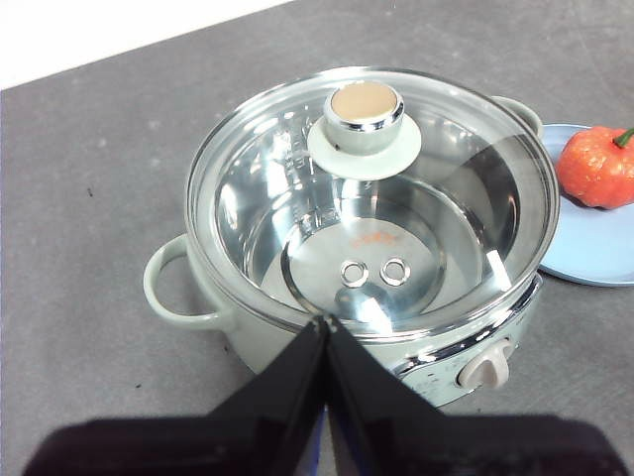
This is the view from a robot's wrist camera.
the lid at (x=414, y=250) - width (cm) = 23.7
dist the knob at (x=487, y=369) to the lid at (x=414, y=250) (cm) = 14.4
